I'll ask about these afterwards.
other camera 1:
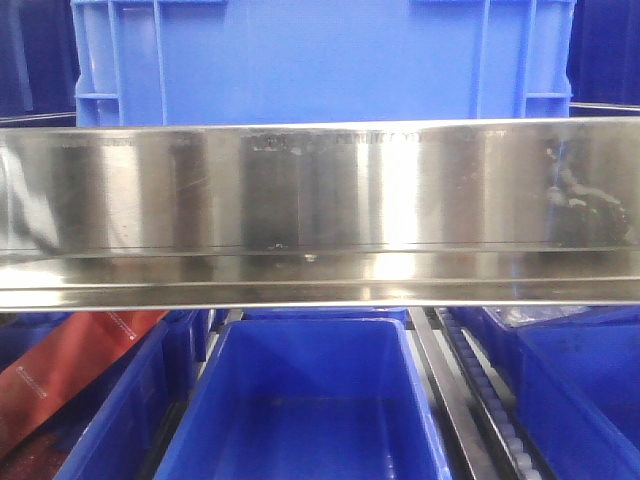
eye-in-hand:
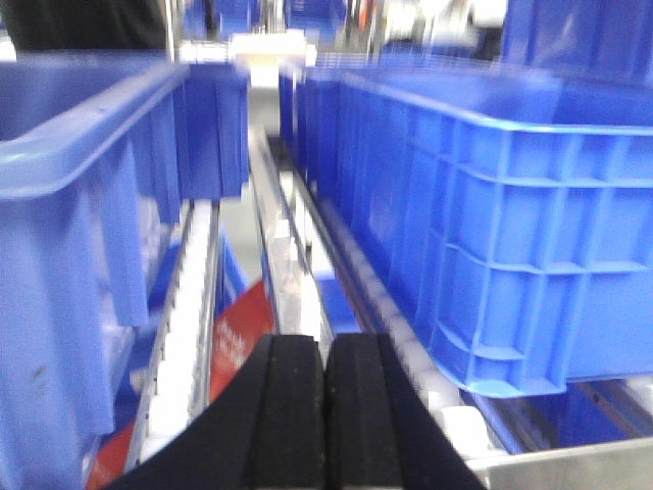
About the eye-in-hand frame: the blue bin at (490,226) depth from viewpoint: 28.0 cm
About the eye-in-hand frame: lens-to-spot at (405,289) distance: 40.0 cm
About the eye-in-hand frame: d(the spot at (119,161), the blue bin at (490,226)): 21.6 cm
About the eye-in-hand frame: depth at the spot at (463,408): 31.1 cm
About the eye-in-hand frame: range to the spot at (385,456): 7.3 cm
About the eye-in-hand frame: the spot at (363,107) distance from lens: 48.6 cm
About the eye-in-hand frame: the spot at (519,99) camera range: 70.4 cm
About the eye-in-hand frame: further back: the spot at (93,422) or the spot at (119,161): The spot at (119,161)
